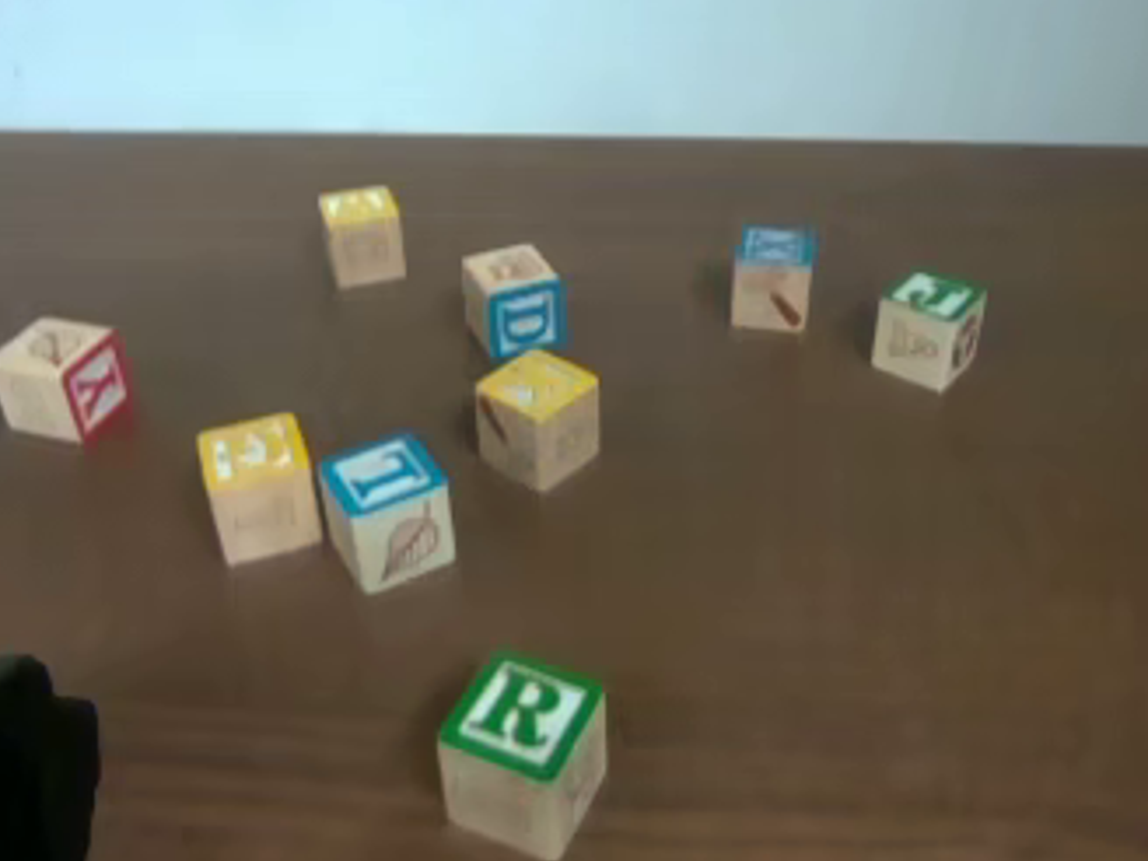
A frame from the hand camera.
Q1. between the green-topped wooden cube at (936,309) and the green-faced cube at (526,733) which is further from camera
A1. The green-topped wooden cube

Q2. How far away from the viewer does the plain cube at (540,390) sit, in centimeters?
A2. Roughly 37.2 cm

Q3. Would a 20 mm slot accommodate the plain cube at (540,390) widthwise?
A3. No

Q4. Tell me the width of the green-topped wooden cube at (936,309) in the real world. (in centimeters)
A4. Roughly 3.6 cm

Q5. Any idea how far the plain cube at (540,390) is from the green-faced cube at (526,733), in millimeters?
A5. Roughly 132 mm

